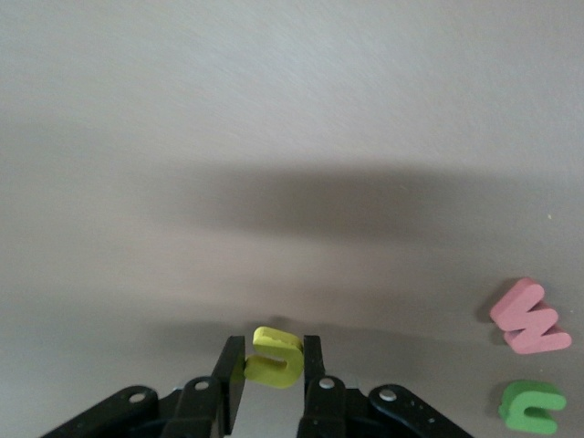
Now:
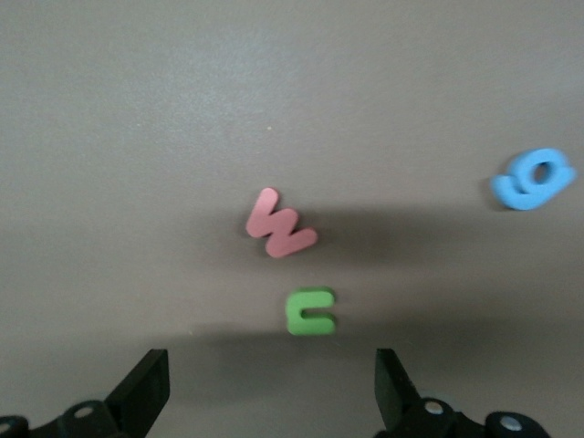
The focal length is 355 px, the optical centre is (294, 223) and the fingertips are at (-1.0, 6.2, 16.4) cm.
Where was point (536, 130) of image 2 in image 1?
out of view
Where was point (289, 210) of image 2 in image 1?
[552, 310]
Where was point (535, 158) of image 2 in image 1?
out of view
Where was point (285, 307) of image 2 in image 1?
[510, 402]
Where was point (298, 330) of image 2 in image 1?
[516, 426]
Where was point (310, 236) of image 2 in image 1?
[564, 341]
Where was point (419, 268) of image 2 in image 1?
out of view
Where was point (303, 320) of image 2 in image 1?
[525, 418]
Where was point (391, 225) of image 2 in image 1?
out of view
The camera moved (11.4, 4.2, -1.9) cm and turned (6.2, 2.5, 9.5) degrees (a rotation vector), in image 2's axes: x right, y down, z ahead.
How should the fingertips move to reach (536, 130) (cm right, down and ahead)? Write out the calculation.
Match in image 1: out of view, so can't triangulate
Depth by eye ≈ 17.3 cm
Right of the camera = (x - centre x) × depth / focal length = (536 - 294) × 17.3 / 355 = 11.8 cm
Down from the camera = (y - centre y) × depth / focal length = (130 - 223) × 17.3 / 355 = -4.5 cm
Offset = (right, down, depth) - fingertips = (11.8, -4.5, 17.3) - (-1.0, 6.2, 16.4) = (12.8, -10.7, 0.9) cm
Between the fingers? no
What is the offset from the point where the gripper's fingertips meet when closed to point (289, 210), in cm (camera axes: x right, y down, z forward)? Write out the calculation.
Match in image 1: (552, 310)
Lens distortion: small
Without the rotation = (552, 310) rotated by (-6.2, -2.5, -9.5) degrees = (549, 305)
Shift in x = 549 - 289 = 260 px
Pixels from centre = 549 - 294 = 255 px
Depth = (focal length × move right - pixels from centre × move ahead) / shift = (355 × 11.4 - 255 × (-1.9)) / 260 = (4047 - (-484.5)) / 260 = 4531.5 / 260 = 17.4 cm
Right of the camera = (x - centre x) × depth / focal length = (289 - 294) × 17.4 / 355 = -0.2 cm
Down from the camera = (y - centre y) × depth / focal length = (210 - 223) × 17.4 / 355 = -0.6 cm
Offset = (right, down, depth) - fingertips = (-0.2, -0.6, 17.4) - (-1.0, 6.2, 16.4) = (0.8, -6.8, 1.0) cm
Between the fingers? no
